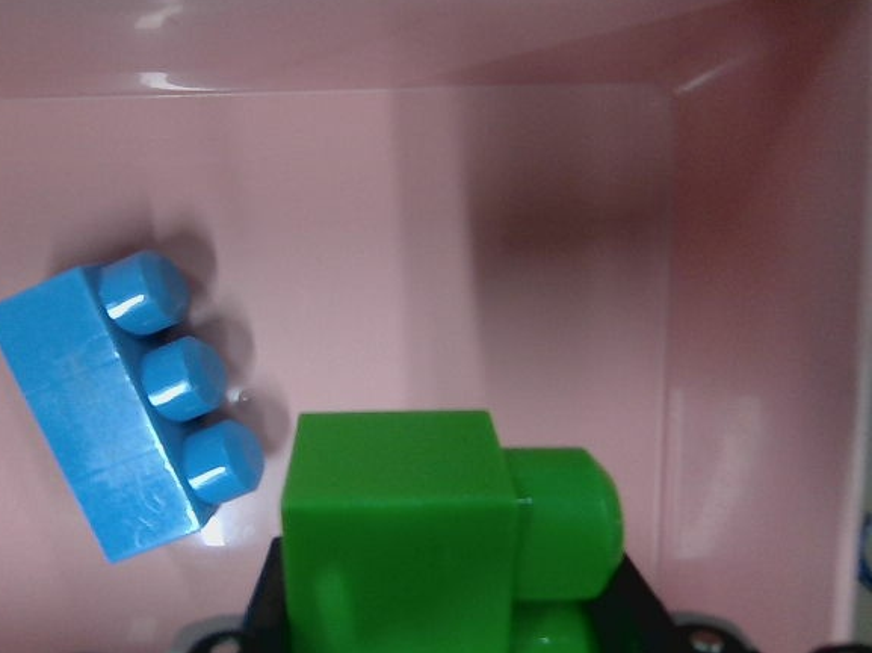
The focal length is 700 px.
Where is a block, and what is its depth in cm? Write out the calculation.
Position in the image: (121, 399)
Opposite edges: (71, 270), (192, 531)
Apparent size = sqrt((192 - 71)^2 + (531 - 270)^2) = 288 px
Physical size ≈ 9.6 cm
Distance from the camera = focal length * physical size / apparent size = 700 * 9.6 / 288 = 23.3 cm
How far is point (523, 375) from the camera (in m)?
0.263
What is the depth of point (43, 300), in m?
0.231
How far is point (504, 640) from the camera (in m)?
0.121
